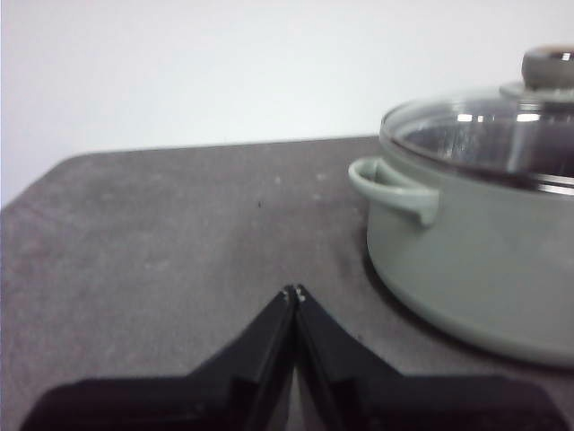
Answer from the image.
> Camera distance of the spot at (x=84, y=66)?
71.4 cm
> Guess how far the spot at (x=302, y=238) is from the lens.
45.3 cm
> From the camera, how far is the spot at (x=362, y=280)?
37.8 cm
